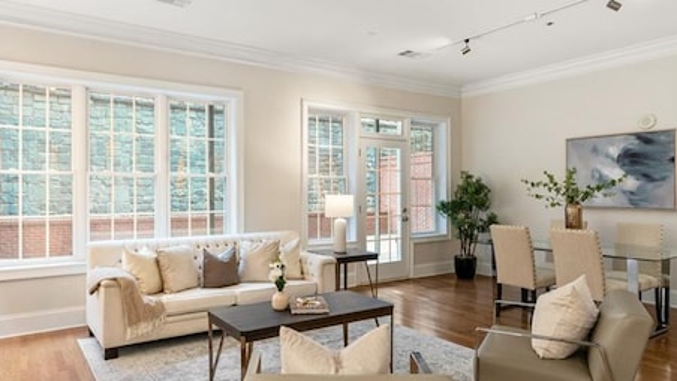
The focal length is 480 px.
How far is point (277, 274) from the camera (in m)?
3.32
